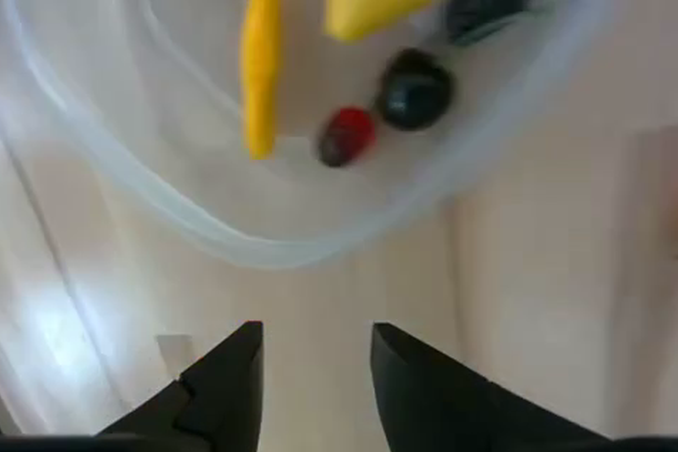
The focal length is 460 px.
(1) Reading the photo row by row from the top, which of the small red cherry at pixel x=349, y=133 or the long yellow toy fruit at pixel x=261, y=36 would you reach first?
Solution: The long yellow toy fruit.
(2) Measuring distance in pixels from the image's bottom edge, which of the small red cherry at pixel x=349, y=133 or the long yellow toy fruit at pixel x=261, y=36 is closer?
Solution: The small red cherry.
